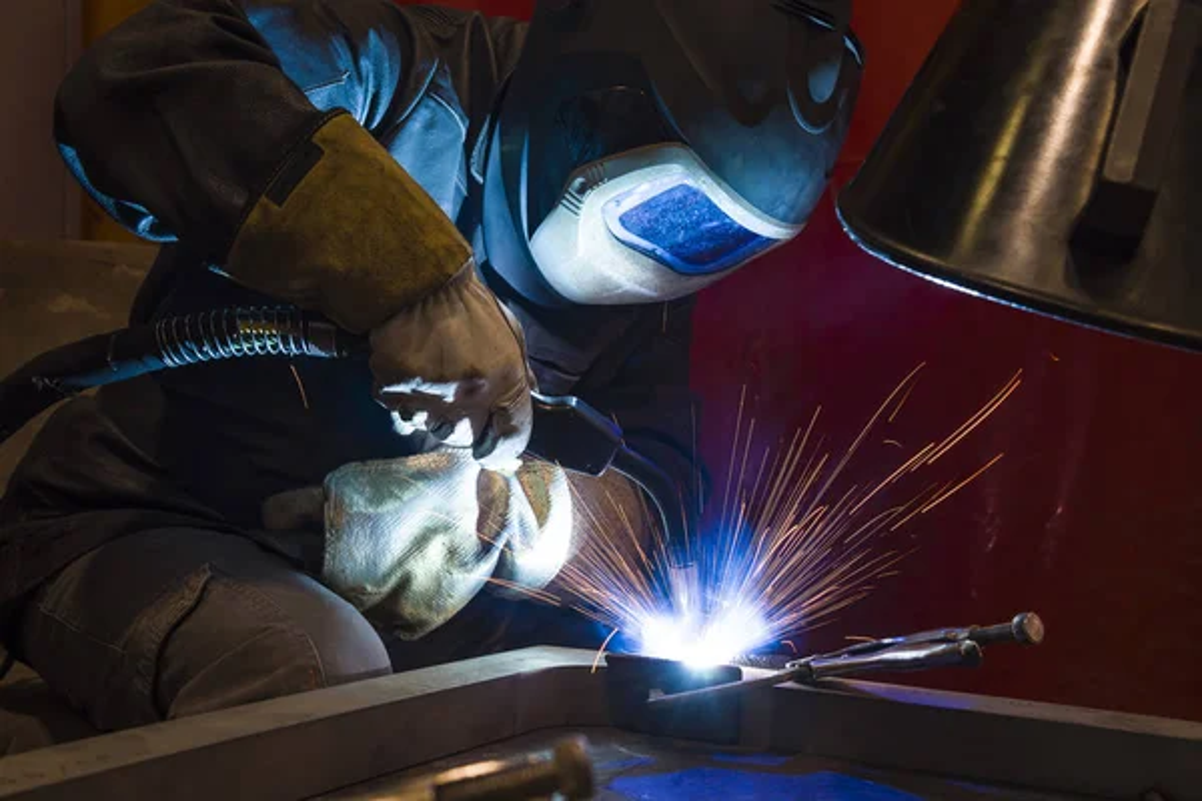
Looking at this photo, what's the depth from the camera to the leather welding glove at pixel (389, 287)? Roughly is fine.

Depth: 1.13 metres.

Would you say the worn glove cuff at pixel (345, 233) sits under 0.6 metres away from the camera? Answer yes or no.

No

